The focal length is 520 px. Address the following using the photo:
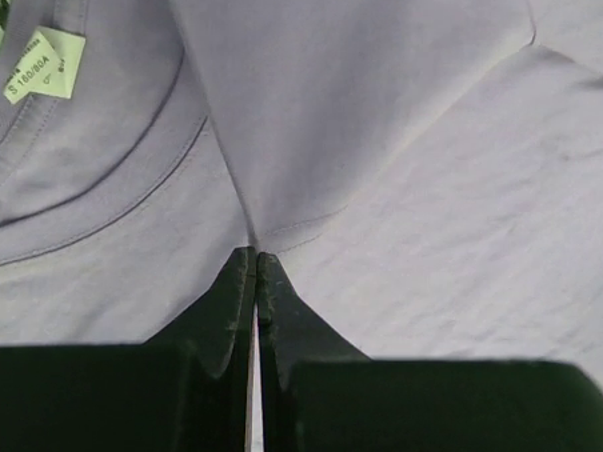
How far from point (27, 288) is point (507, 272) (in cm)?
31.3

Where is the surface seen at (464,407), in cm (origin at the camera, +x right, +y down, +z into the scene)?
(1.0, 1.1, 3.3)

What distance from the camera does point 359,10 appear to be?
19.1cm

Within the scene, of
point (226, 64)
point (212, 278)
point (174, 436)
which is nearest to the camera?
point (174, 436)

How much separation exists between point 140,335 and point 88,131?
4.36 inches

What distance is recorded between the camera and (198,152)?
23.5 centimetres

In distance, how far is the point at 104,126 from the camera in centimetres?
21.1

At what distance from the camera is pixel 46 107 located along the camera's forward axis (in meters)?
0.20

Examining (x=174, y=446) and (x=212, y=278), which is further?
(x=212, y=278)

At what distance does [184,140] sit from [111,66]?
45 mm

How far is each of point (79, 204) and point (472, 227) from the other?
0.24 m

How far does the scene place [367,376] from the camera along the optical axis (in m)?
0.03

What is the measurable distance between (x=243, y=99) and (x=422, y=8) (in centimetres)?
7.7

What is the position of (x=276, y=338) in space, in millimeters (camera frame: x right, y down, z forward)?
(-4, 18, 85)

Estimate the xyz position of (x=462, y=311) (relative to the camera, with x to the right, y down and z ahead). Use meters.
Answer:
(0.113, 0.060, 0.381)

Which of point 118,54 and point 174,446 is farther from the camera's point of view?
point 118,54

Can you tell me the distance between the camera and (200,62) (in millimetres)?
187

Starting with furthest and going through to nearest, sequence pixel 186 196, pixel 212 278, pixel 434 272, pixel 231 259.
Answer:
1. pixel 434 272
2. pixel 212 278
3. pixel 186 196
4. pixel 231 259

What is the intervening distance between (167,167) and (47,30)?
0.07 m

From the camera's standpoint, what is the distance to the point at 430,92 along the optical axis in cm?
19.4

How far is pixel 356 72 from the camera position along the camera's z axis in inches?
7.48

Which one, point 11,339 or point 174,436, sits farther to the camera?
point 11,339

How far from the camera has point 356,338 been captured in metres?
0.34
